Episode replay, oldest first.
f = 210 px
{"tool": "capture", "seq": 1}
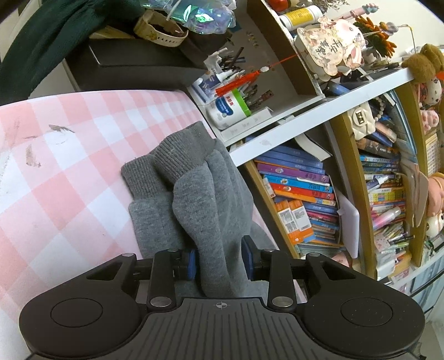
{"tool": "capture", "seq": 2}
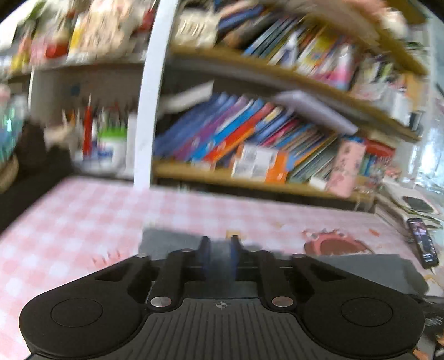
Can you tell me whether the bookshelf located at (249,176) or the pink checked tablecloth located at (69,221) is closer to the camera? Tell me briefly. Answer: The pink checked tablecloth is nearer.
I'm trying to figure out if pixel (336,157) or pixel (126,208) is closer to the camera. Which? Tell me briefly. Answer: Pixel (126,208), it seems.
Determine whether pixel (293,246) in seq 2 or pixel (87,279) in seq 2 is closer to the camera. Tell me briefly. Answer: Pixel (87,279) in seq 2 is the nearer one.
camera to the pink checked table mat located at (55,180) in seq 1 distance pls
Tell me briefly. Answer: 8.7 cm, roughly.
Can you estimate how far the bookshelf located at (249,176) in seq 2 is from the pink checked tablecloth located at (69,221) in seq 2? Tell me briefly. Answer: Around 41.4 cm, point to point.
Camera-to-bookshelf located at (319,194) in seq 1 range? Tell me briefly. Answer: Maybe 62.4 cm.
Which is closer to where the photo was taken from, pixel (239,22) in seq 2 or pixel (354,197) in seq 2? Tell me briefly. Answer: pixel (239,22) in seq 2
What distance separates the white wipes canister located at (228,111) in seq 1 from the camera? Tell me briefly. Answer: 51.0 cm, roughly.
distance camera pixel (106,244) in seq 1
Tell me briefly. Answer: The depth is 10.5 cm.
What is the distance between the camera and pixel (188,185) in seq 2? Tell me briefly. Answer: Around 53.7 cm.
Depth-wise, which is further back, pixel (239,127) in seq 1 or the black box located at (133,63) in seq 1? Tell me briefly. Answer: I'd go with pixel (239,127) in seq 1.
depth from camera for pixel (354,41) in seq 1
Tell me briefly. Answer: The camera is 33.2 cm from pixel (354,41) in seq 1.
